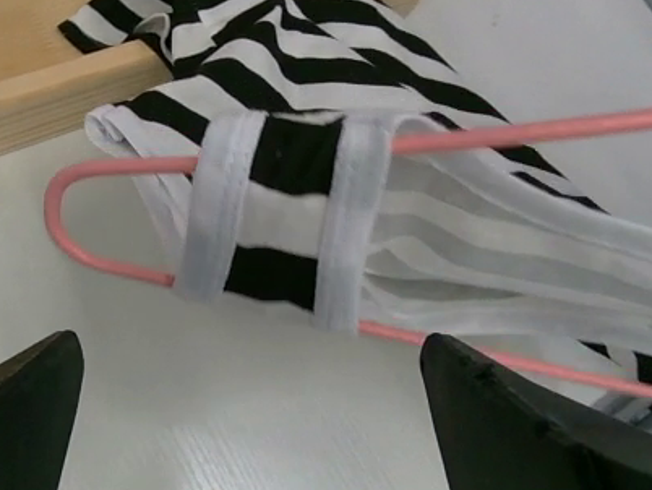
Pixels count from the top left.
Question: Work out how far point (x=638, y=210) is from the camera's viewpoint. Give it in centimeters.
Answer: 54.5 centimeters

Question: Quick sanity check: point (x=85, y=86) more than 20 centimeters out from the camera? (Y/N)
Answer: Y

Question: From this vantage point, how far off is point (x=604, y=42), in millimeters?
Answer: 610 millimeters

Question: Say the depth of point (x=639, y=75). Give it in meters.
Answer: 0.611 meters

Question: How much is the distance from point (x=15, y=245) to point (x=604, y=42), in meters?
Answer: 0.536 meters

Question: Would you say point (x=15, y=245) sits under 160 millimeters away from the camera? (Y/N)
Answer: N

